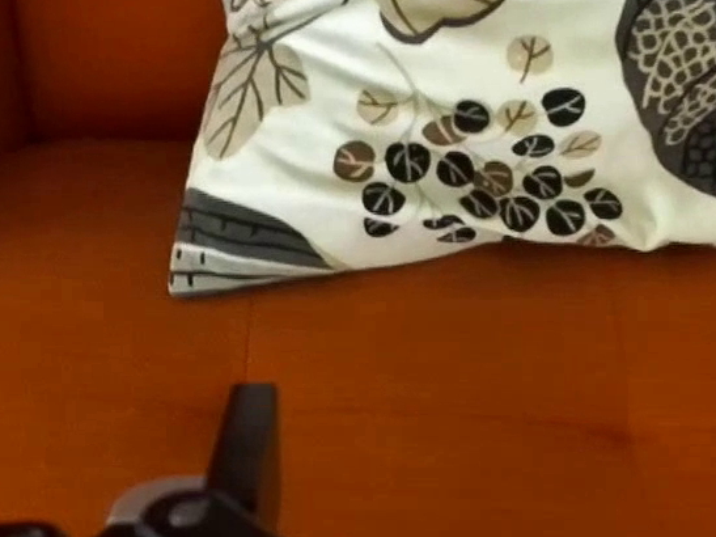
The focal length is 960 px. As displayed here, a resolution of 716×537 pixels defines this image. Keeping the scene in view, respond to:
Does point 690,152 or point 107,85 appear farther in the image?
point 107,85

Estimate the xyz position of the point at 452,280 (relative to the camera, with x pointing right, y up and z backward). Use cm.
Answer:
(4.9, -0.7, -50.2)

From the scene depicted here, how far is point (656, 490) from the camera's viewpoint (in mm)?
425

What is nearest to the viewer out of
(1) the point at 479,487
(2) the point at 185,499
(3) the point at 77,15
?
(2) the point at 185,499

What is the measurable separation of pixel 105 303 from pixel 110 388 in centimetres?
5.7

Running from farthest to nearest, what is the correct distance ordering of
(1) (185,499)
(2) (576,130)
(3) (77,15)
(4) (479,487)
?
1. (3) (77,15)
2. (2) (576,130)
3. (4) (479,487)
4. (1) (185,499)

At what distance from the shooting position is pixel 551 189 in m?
0.49

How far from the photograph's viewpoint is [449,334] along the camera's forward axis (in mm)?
481

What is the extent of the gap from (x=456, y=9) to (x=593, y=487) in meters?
0.23

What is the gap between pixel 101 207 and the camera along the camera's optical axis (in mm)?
570

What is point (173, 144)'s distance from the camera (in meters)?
0.65

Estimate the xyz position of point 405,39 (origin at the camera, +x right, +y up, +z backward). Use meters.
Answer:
(0.022, 0.109, -0.460)

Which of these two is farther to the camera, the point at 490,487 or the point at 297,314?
the point at 297,314

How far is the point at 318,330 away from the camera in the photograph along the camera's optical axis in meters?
0.48

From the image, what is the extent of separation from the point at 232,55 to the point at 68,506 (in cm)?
23.4

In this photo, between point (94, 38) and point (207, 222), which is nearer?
point (207, 222)

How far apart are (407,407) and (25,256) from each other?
0.23 meters

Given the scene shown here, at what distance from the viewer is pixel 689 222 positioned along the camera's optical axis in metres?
0.49

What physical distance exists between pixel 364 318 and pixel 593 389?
118 mm

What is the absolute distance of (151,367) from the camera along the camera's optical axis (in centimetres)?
46.9

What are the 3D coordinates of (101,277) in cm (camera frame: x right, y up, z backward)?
(-13.7, -0.5, -51.4)

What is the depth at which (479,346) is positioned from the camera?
1.563ft

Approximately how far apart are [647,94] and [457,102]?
0.09m
